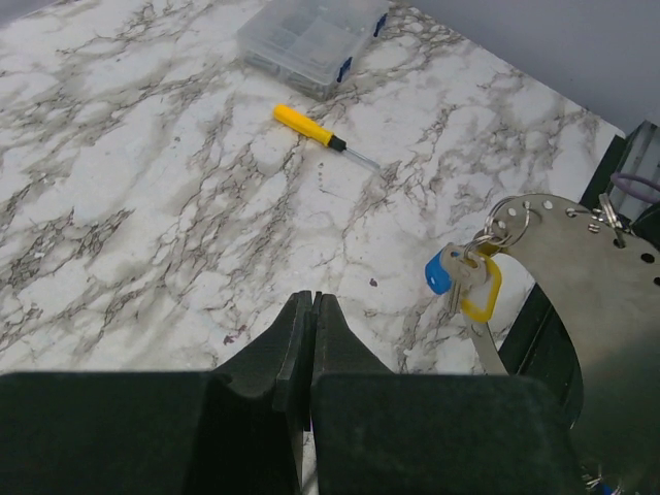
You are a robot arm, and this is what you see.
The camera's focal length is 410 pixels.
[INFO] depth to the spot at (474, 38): 25.6 in
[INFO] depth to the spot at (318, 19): 21.4 in
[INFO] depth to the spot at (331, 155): 19.1 in
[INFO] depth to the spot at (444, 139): 20.7 in
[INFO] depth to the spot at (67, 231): 15.3 in
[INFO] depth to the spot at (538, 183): 20.4 in
